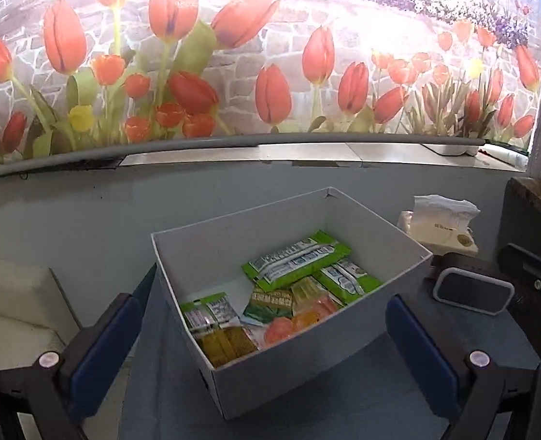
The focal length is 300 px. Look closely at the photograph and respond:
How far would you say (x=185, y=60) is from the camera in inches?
15.82

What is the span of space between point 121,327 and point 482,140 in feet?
2.582

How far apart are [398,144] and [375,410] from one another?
0.588 metres

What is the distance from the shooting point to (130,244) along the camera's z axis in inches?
23.77

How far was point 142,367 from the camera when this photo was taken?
310mm

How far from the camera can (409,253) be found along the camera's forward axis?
357 mm

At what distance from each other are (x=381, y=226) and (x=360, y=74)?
0.270 meters

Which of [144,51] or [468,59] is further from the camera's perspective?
[468,59]

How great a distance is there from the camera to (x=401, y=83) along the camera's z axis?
0.477m

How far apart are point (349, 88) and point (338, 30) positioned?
0.106 metres

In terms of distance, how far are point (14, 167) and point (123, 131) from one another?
0.252 meters

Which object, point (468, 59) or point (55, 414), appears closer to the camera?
point (55, 414)

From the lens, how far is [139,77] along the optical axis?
40.1 cm

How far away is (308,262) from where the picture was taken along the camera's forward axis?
1.382ft

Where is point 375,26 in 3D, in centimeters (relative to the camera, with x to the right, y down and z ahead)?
(18.2, -32.9, 40.8)

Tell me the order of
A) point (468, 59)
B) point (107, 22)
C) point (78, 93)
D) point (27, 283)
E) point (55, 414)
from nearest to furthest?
point (55, 414) → point (107, 22) → point (78, 93) → point (468, 59) → point (27, 283)

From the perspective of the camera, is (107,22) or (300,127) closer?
(107,22)

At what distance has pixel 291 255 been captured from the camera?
43.7 centimetres

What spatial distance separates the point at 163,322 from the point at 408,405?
334mm

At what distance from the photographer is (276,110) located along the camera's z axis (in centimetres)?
47.3

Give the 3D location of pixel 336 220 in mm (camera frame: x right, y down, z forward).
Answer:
(107, 1, 473)

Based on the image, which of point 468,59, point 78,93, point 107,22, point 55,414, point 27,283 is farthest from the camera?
point 27,283

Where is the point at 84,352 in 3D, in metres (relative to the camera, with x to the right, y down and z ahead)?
(-0.055, 0.040, 0.069)
